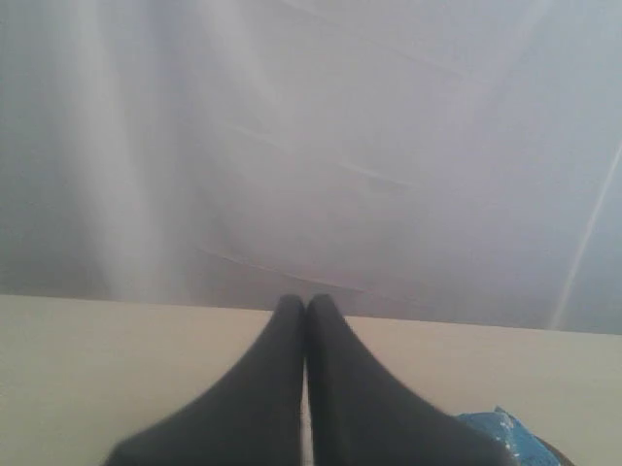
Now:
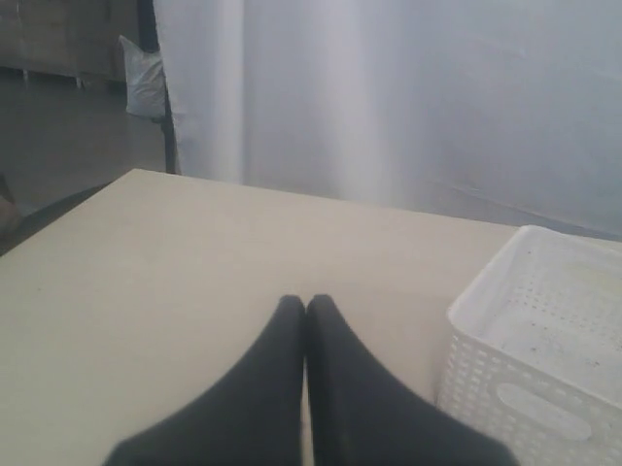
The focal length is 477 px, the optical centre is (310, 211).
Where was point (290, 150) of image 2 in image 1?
[45, 237]
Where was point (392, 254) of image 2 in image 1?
[146, 369]
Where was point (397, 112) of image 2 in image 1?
[167, 194]
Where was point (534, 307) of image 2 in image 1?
hidden
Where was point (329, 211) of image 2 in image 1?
[83, 320]
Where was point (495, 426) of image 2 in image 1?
out of view
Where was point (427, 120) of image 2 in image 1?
[197, 202]
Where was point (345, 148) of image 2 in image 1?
[112, 230]
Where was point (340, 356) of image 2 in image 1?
on the gripper
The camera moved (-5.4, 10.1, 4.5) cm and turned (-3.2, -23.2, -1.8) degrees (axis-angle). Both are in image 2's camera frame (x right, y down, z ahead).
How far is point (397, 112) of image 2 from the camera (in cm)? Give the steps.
Same point in image 1: (167, 194)
Lens distortion: small
With the camera's turn undone = (167, 194) rotated by (3.2, 23.2, 1.8) degrees = (365, 167)
Parallax in y = 167 - 112 = 55 px
Pixels from centre = 167 - 211 = -44 px
Depth = (focal length · move down - pixels from centre · move ahead) / parallax = (477 · 10.1 - (-44) · 4.5) / 55 = (4817.7 - (-198)) / 55 = 5015.7 / 55 = 91.2 cm
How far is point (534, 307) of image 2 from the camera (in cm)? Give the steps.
Same point in image 1: hidden, so can't triangulate
Estimated depth ≈ 48.5 cm
